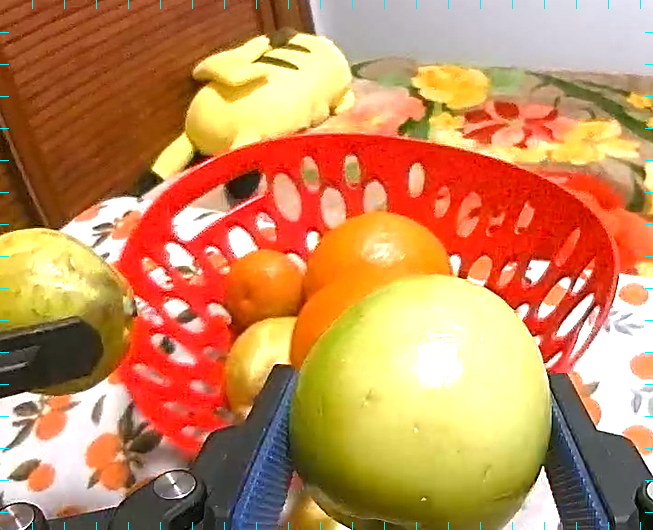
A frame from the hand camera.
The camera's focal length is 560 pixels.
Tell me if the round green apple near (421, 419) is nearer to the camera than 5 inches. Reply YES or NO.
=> YES
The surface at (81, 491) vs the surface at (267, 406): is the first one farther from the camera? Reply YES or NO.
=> YES
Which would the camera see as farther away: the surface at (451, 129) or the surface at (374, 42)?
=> surface at (374, 42)
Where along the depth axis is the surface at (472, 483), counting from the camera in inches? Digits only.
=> 3.3
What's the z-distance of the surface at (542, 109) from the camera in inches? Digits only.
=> 44.0
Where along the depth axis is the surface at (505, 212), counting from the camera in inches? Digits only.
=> 12.2
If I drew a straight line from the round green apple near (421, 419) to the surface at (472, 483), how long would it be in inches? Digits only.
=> 0.5
